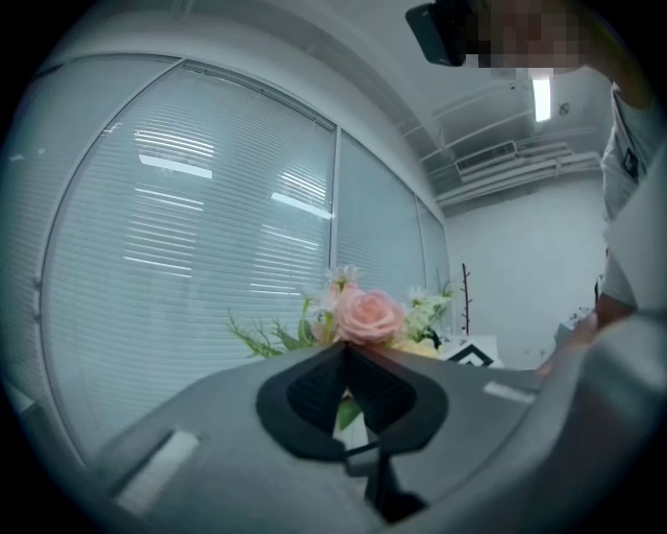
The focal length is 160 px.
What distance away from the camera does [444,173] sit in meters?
2.025

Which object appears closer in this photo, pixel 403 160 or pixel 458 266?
pixel 403 160

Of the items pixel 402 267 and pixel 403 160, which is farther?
pixel 403 160

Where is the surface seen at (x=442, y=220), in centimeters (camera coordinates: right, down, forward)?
(161.4, -69.5, 212.6)

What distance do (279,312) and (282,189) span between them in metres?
0.500

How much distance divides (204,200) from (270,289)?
0.385 meters

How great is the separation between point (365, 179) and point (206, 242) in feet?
3.200

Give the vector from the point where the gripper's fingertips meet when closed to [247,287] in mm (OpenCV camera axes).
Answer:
(-313, 21, 372)

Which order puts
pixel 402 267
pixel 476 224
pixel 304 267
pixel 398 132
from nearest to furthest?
pixel 304 267 → pixel 402 267 → pixel 398 132 → pixel 476 224

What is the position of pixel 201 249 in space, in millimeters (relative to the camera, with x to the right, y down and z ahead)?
(-427, -49, 398)

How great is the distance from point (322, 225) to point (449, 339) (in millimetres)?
1406

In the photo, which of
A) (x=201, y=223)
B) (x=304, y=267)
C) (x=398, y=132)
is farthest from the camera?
(x=398, y=132)

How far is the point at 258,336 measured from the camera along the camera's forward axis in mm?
479

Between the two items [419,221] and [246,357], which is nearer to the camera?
[246,357]

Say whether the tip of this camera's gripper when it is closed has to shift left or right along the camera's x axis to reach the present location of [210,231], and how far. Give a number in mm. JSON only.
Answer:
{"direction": "left", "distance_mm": 424}

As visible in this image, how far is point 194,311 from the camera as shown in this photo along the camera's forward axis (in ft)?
1.192

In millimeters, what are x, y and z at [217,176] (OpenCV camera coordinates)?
(-435, -319, 437)

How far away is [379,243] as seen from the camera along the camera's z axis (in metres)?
0.963

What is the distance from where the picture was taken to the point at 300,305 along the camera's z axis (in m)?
0.594

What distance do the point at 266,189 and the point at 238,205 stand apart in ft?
0.449

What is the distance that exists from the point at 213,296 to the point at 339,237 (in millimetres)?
576

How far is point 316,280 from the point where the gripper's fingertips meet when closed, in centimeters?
55.2

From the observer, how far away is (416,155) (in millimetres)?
1942

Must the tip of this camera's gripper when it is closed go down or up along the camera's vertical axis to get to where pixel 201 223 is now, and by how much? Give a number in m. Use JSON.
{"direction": "up", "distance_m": 0.188}

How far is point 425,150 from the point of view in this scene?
6.389 feet

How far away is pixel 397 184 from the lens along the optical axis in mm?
1310

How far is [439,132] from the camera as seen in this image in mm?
1437
